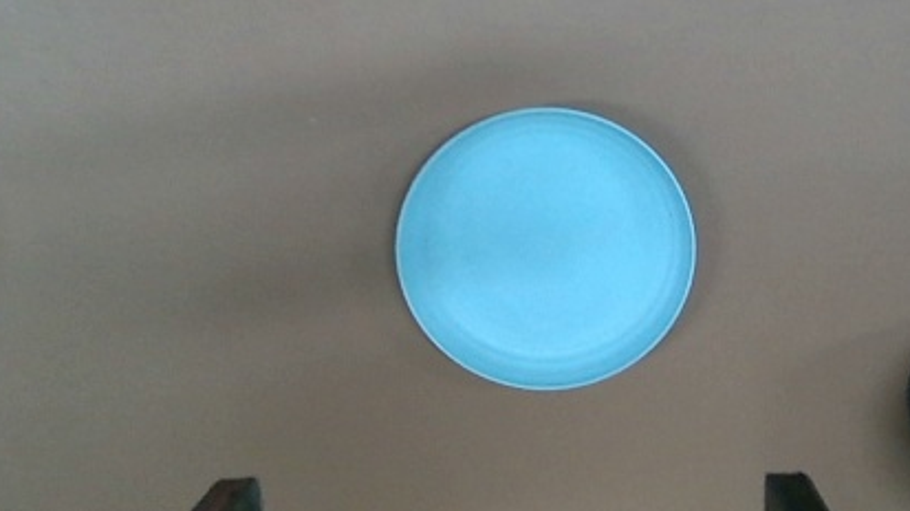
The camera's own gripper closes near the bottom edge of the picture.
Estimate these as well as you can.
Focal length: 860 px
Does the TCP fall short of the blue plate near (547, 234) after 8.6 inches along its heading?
yep
